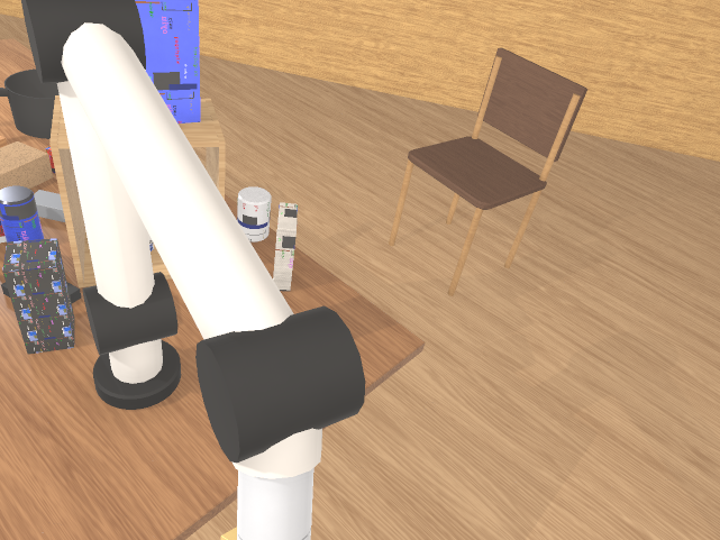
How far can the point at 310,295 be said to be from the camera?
120.8 centimetres

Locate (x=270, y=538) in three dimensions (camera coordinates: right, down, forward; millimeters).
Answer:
(-75, 226, 478)

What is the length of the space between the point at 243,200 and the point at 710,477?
172.1 centimetres

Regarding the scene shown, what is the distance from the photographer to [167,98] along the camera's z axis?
39.67 inches

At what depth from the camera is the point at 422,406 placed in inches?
72.80

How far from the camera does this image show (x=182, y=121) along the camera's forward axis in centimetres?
104.8

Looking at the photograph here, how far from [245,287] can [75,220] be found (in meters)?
0.746

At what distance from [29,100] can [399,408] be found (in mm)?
1363

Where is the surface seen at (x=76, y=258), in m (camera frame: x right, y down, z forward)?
(-0.534, -0.021, 1.079)

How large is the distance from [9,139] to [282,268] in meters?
0.889

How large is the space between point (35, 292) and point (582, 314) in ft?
6.751

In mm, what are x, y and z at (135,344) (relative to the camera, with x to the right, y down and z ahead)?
(-339, 112, 862)

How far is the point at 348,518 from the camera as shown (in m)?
1.523

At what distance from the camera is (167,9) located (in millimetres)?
917

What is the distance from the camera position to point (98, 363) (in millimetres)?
948

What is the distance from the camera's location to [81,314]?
107.0 cm

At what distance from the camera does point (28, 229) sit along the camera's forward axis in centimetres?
114.9
